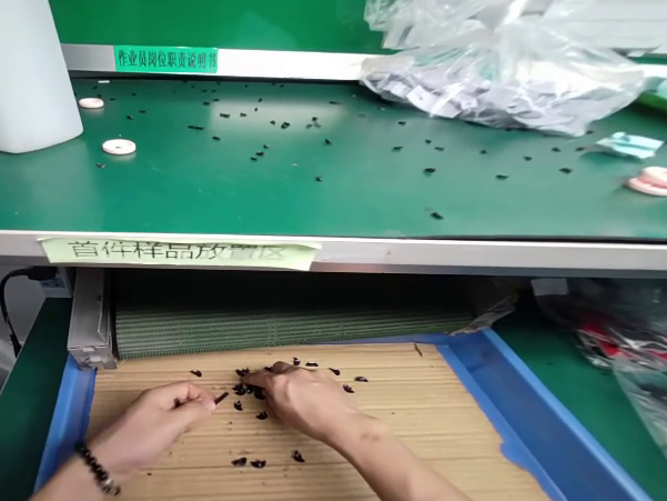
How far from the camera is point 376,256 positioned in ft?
0.54

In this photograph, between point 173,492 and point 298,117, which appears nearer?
point 298,117

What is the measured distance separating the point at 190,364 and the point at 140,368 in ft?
0.23

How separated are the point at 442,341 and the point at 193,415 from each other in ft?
1.44

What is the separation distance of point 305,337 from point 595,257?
0.28 m

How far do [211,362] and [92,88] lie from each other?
1.471ft

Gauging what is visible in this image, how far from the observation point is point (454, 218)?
18.4 centimetres

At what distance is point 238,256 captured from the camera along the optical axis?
0.14m

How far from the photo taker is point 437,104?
336 millimetres

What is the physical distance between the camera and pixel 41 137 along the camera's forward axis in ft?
0.49

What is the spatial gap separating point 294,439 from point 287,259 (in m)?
0.40

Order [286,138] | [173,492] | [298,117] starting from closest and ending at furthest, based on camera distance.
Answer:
[286,138] → [298,117] → [173,492]

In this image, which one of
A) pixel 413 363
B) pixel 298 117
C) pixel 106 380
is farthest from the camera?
pixel 413 363

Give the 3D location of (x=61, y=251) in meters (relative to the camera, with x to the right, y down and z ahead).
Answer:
(-0.103, 0.000, 0.114)

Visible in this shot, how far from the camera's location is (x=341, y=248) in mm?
155

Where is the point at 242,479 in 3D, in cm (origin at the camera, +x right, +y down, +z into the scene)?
(-8.9, 32.5, 35.7)

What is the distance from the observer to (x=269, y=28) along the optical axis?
749mm

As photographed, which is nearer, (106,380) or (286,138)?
(286,138)

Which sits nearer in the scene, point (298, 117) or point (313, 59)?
point (298, 117)

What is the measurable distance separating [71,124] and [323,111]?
0.639 feet

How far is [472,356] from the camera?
0.61 meters

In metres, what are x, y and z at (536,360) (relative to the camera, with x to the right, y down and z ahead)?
(0.302, 0.237, 0.727)

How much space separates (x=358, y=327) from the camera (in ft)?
1.48
